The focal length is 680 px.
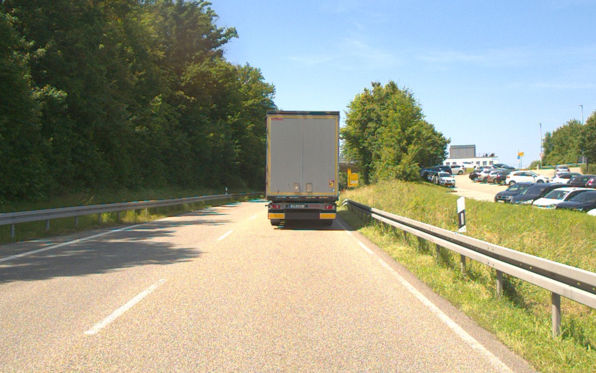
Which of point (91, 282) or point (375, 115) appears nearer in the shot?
point (91, 282)

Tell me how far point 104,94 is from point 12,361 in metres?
32.1

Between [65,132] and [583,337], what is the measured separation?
3033cm

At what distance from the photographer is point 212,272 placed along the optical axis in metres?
12.0

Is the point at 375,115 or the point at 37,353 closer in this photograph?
the point at 37,353

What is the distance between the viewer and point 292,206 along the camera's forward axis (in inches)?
914

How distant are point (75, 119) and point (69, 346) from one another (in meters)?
31.5

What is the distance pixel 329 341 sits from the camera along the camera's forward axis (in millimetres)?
6764

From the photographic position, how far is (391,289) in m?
10.2

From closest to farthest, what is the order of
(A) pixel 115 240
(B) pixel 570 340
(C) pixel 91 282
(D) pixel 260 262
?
(B) pixel 570 340 → (C) pixel 91 282 → (D) pixel 260 262 → (A) pixel 115 240

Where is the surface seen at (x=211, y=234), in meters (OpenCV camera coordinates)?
(-2.66, 1.41, 20.89)

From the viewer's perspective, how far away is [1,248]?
1775 cm

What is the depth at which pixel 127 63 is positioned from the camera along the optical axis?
4458 cm

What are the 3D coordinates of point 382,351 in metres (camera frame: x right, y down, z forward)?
(0.79, 1.47, 6.37)

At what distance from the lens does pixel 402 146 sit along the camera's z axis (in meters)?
64.2

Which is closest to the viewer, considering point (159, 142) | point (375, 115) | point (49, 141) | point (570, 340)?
point (570, 340)

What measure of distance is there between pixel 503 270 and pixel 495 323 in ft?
5.18

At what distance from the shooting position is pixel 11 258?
14.7m

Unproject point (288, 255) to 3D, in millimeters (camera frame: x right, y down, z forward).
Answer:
(-211, 1440, 14857)

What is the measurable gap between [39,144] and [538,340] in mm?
29295

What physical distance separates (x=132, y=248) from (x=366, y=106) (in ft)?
197

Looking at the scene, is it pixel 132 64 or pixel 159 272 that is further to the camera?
pixel 132 64

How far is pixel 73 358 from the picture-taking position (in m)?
6.11
